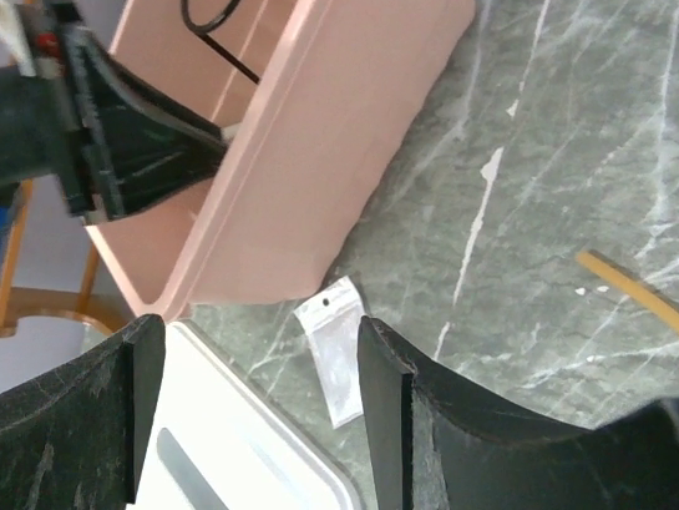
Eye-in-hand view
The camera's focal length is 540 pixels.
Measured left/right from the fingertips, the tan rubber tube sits 0.167 metres to the right.
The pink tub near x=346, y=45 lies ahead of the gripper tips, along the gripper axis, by 0.192 metres.
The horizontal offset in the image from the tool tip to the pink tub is 0.040 metres to the right.
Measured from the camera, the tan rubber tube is 0.282 metres away.
